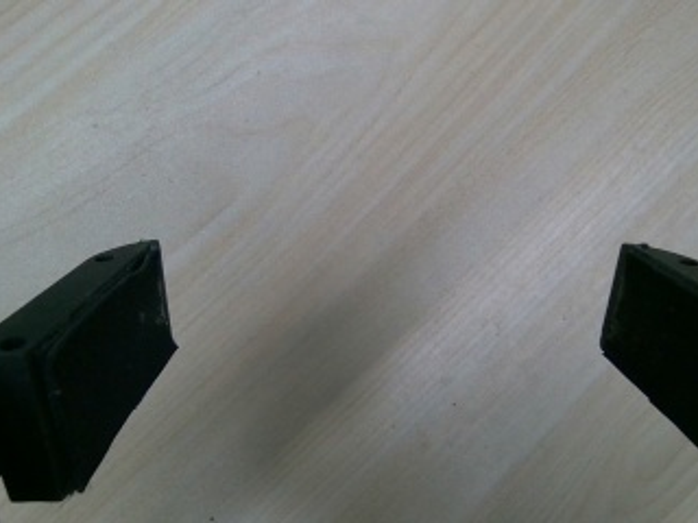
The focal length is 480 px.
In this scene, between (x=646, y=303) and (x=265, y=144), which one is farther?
(x=265, y=144)

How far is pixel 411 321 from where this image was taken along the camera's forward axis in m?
0.151

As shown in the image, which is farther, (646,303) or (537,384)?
(537,384)

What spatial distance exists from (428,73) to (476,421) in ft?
0.376

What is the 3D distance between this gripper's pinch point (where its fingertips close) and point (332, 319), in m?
0.044

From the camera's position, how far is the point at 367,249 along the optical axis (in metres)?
0.151

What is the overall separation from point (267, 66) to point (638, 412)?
167 mm

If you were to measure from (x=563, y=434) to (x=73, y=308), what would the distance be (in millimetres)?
148

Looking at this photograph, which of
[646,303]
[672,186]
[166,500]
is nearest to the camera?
[646,303]

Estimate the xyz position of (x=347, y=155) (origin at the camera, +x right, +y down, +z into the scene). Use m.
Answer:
(0.000, -0.034, 0.151)

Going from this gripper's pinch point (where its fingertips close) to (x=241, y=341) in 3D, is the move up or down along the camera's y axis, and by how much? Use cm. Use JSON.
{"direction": "down", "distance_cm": 2.2}

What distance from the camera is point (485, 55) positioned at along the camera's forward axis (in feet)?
0.516

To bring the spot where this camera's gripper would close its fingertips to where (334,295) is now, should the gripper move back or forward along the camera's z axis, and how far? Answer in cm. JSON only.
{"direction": "forward", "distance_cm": 3.8}

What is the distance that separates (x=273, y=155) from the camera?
149 millimetres

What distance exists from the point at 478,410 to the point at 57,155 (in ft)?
0.502

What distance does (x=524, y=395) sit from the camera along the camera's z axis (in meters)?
0.153

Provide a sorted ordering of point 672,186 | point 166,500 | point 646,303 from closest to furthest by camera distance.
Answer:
point 646,303
point 166,500
point 672,186

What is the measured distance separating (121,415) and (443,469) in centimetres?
10.6

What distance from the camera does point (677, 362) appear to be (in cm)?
7.6

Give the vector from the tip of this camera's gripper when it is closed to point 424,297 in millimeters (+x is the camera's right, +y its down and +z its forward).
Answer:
(13, 9, 40)

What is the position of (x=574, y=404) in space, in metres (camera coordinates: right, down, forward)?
(0.074, 0.047, 0.155)

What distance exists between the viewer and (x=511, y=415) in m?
0.153

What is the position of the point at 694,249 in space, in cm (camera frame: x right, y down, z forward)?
(12.0, -0.4, 16.2)

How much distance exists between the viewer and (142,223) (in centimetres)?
14.5

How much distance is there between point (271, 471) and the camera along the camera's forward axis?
14.5 centimetres

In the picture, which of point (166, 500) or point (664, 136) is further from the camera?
point (664, 136)

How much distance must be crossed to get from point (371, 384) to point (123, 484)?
80 mm
